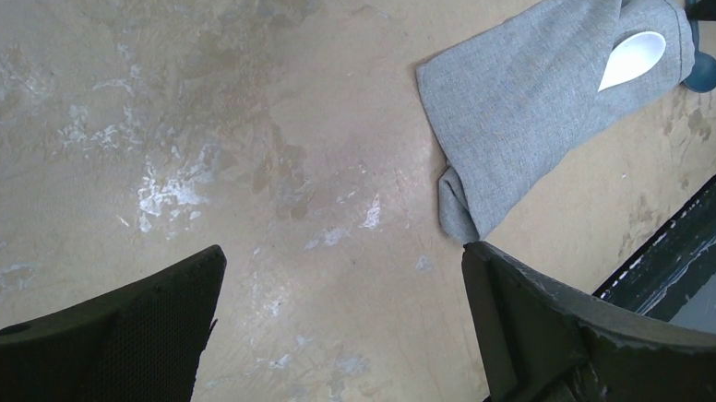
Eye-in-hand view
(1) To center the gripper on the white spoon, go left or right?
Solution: right
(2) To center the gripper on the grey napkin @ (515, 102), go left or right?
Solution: right
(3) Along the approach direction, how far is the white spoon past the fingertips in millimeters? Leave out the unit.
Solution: 244
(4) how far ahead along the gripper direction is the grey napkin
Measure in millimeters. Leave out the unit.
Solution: 198
